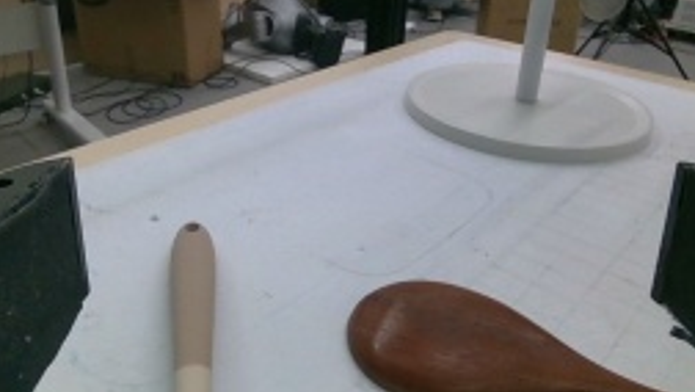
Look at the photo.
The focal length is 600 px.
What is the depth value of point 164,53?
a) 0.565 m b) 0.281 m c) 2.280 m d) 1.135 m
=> c)
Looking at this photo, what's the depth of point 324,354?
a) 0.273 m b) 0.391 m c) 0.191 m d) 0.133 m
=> a)
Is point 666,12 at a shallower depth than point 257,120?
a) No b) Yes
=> a)
